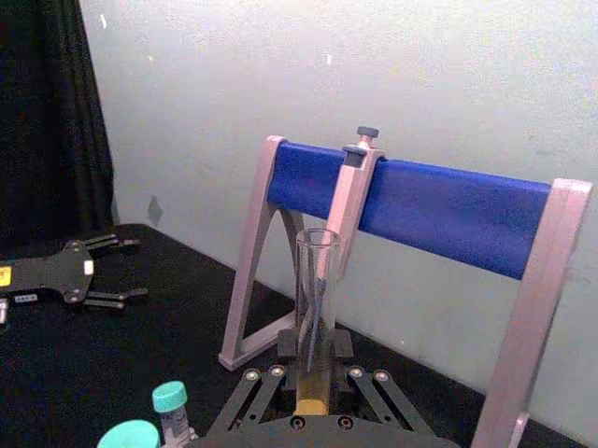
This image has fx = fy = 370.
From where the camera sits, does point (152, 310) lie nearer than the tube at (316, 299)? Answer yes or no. No
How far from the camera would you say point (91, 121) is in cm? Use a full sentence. The estimated depth of point (91, 121) from the camera is 90.1 centimetres.
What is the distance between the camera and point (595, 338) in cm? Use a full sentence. Point (595, 338) appears at a camera distance of 33.9 centimetres.
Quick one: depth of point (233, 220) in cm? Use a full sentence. The distance between the lens and point (233, 220) is 67.0 centimetres.
